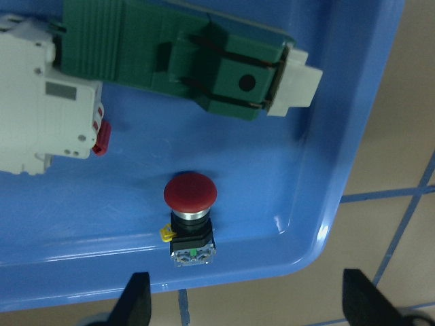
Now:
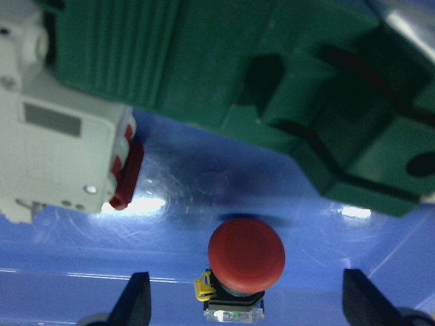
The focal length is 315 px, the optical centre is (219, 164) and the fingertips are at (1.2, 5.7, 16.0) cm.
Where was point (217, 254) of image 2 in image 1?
[170, 194]
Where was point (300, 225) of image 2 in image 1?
[226, 174]
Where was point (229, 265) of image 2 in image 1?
[178, 198]
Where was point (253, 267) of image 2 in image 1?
[195, 197]
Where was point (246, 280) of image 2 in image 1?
[191, 204]
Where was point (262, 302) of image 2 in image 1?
[212, 239]
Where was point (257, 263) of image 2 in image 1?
[197, 194]
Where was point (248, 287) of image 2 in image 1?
[194, 209]
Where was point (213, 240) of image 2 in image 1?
[166, 188]
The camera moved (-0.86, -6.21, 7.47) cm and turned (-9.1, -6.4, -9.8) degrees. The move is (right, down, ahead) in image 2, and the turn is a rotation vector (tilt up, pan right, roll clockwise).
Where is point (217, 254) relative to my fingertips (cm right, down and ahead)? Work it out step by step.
Same point in image 1: (170, 194)
Lens distortion: small
With the camera's turn undone = (170, 194) rotated by (9.1, 6.4, 9.8) degrees = (205, 138)
Parallax in y = 138 − 254 = -116 px
Pixels from centre = 138 − 164 = -26 px
Depth = (focal length × move down − pixels from centre × move ahead) / parallax = (315 × (-6.21) − (-26) × 7.47) / (-116) = (-1956.15 − (-194.22)) / (-116) = -1761.93 / (-116) = 15.2 cm
Right of the camera = (x − centre x) × depth / focal length = (217 − 219) × 15.2 / 315 = -0.1 cm
Down from the camera = (y − centre y) × depth / focal length = (254 − 164) × 15.2 / 315 = 4.3 cm
Offset = (right, down, depth) − fingertips = (-0.1, 4.3, 15.2) − (1.2, 5.7, 16.0) = (-1.3, -1.4, -0.8) cm
Between the fingers? maybe
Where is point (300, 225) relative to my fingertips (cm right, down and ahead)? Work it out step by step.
Same point in image 1: (226, 174)
Lens distortion: small
With the camera's turn undone = (226, 174) rotated by (9.1, 6.4, 9.8) degrees = (264, 128)
Parallax in y = 128 − 225 = -97 px
Pixels from centre = 128 − 164 = -36 px
Depth = (focal length × move down − pixels from centre × move ahead) / parallax = (315 × (-6.21) − (-36) × 7.47) / (-97) = (-1956.15 − (-268.92)) / (-97) = -1687.23 / (-97) = 17.4 cm
Right of the camera = (x − centre x) × depth / focal length = (300 − 219) × 17.4 / 315 = 4.5 cm
Down from the camera = (y − centre y) × depth / focal length = (225 − 164) × 17.4 / 315 = 3.4 cm
Offset = (right, down, depth) − fingertips = (4.5, 3.4, 17.4) − (1.2, 5.7, 16.0) = (3.3, -2.3, 1.4) cm
Between the fingers? no
